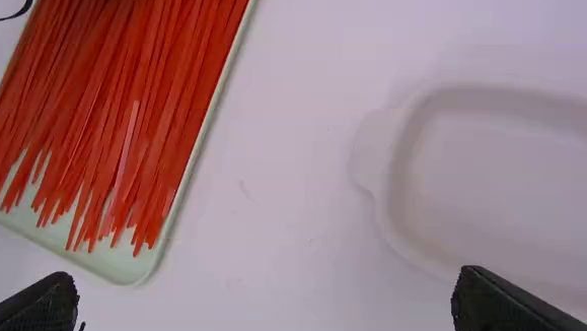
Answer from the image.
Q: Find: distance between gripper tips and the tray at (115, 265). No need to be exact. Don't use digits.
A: Thirty-two centimetres.
